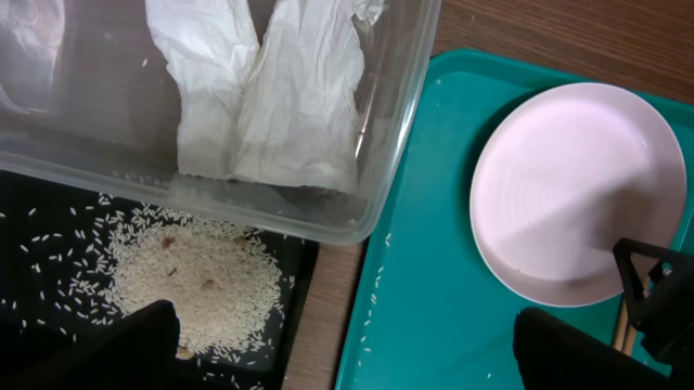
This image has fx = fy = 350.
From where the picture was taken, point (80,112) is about 268 millimeters away.
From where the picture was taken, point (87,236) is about 284 millimeters away.
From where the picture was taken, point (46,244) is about 283 millimeters away.
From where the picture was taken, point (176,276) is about 291 millimeters away.
